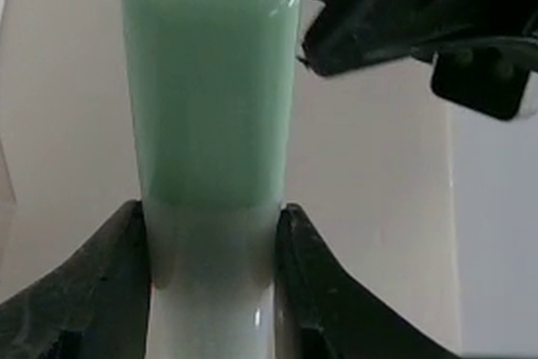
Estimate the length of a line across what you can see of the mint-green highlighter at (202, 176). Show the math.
Physical span ≈ 2.4 cm
Opposite edges: (141, 176), (283, 176)
Span in pixels = 283 − 141 = 142 px
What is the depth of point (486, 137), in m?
0.85
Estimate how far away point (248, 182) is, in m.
0.13
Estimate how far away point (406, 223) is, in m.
0.79
